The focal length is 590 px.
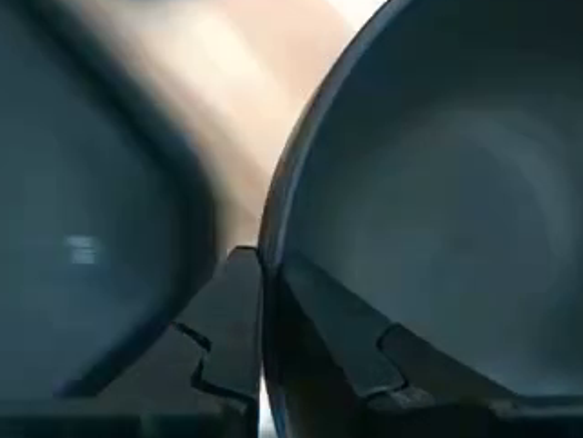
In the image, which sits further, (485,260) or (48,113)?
(48,113)

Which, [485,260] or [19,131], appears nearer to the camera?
[485,260]

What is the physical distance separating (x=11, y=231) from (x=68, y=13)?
0.10 m

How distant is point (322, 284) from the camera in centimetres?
9.1

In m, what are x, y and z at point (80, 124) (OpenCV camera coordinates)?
(-0.093, -0.042, 0.250)

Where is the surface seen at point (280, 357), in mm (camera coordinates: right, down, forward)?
(-2, 22, 96)

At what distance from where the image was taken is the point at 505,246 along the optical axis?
0.15 meters

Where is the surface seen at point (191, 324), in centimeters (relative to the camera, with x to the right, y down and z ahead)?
(-1.3, 1.3, 7.5)

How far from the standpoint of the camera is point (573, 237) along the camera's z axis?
0.496 ft

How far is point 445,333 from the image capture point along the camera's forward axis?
143mm

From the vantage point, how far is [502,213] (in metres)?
0.15

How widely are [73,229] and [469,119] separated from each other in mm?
178

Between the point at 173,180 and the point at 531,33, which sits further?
the point at 173,180

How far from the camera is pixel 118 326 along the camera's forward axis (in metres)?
0.26

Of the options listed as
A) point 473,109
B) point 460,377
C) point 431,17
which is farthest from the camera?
point 473,109

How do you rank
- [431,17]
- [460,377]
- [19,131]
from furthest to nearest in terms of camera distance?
[19,131] > [431,17] > [460,377]

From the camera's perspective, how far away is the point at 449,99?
0.14 meters

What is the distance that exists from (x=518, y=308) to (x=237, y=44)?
0.17 metres

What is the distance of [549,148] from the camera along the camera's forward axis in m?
0.15

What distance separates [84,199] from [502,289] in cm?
17.7

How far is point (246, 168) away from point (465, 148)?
0.445 ft

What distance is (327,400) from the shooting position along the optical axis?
0.08 metres

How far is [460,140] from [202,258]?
0.477 feet
